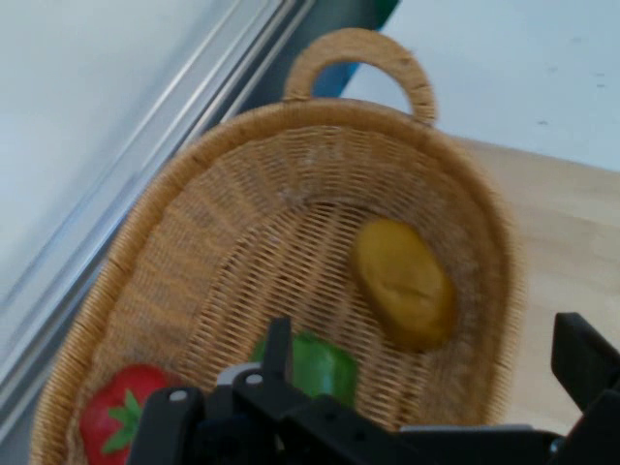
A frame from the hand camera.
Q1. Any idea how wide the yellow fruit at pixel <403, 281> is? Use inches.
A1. About 2.1 in, judging by the image.

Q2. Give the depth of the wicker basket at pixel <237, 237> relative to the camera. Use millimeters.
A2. Estimated at 469 mm.

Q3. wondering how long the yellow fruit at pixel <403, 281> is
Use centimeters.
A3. 9.3 cm end to end.

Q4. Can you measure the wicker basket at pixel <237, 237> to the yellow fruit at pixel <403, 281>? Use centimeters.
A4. It comes to 15.2 cm.

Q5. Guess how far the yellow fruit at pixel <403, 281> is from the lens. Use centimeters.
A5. The camera is 37.7 cm from the yellow fruit at pixel <403, 281>.

